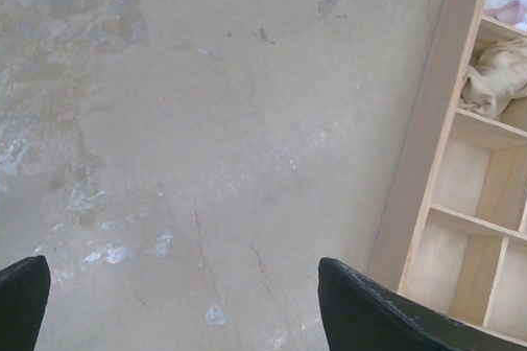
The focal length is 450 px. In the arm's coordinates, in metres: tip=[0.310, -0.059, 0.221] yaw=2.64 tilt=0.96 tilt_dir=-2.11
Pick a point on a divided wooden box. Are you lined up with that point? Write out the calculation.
Divided wooden box: pixel (498, 247)
Spot straight below the gripper: (177, 253)
Offset right in the image ≈ 0.248 m
Offset up in the image ≈ 0.007 m
Image right, in the arm's axes = (cos(yaw), sin(yaw)) = (cos(2.64), sin(2.64)) = (-0.877, 0.481)
Image up, in the arm's axes = (-sin(yaw), cos(yaw)) = (-0.481, -0.877)
Move = offset right × image right + offset up × image up = 0.248 × (-0.877, 0.481) + 0.007 × (-0.481, -0.877) = (-0.221, 0.113) m
New position = tip + move = (0.310, -0.059) + (-0.221, 0.113) = (0.089, 0.054) m
Distance to move = √((-0.221)² + 0.113²) = 0.248 m
Lined up (within 0.02 m)? 0.248 ≥ 0.02, so no
